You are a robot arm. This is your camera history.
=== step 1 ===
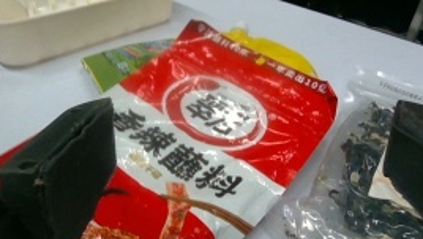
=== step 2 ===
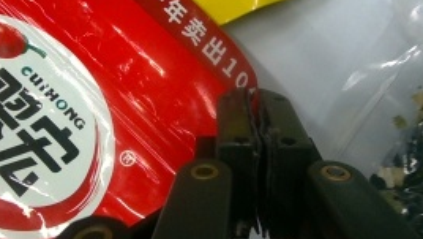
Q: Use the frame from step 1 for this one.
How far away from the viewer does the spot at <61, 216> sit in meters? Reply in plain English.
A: The spot at <61, 216> sits 0.067 m from the camera.
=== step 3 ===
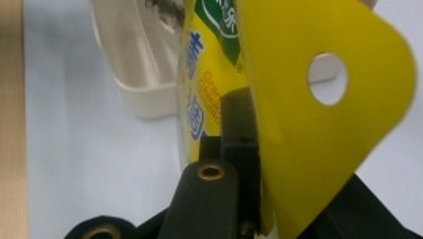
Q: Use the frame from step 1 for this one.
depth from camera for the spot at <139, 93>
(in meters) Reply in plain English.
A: The camera is separated from the spot at <139, 93> by 0.275 m.
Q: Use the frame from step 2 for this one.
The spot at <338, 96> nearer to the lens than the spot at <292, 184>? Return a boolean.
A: false
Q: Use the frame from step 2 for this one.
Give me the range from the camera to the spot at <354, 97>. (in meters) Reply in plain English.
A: The distance between the lens and the spot at <354, 97> is 0.132 m.
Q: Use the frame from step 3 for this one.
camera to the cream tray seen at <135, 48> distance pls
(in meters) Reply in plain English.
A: From the lens, the cream tray seen at <135, 48> is about 0.349 m away.
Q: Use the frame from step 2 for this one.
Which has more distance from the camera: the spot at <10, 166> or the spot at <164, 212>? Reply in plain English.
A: Between the spot at <164, 212> and the spot at <10, 166>, the one lying at greater depth is the spot at <10, 166>.
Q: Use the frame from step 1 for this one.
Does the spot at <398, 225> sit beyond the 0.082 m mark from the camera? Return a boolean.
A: true
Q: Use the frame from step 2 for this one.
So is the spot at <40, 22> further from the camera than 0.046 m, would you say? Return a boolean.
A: true
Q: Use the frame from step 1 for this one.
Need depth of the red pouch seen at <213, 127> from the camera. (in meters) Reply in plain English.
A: The image puts the red pouch seen at <213, 127> at a depth of 0.255 m.
